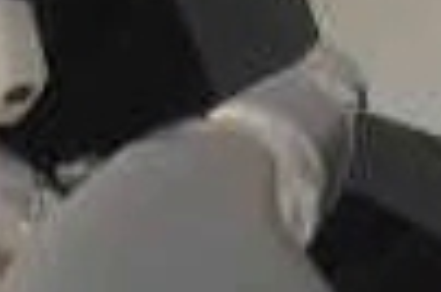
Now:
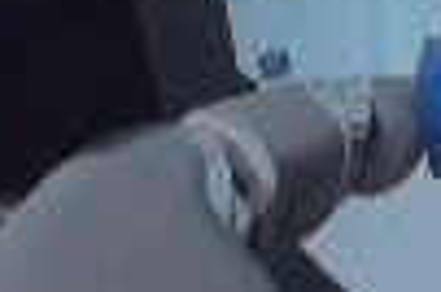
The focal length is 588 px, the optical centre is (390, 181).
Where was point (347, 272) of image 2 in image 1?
[405, 106]
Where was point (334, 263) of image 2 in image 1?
[391, 105]
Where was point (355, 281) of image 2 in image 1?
[415, 109]
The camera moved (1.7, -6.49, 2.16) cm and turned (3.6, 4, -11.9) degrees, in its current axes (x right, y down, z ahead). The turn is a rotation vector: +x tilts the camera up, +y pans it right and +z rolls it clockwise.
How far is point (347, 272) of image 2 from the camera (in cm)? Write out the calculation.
Match in image 1: (405, 106)
Lens distortion: too large to triangulate
Depth by eye: about 38.9 cm
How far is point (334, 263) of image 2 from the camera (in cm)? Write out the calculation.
Match in image 1: (391, 105)
Lens distortion: too large to triangulate
Depth by eye: about 40.1 cm
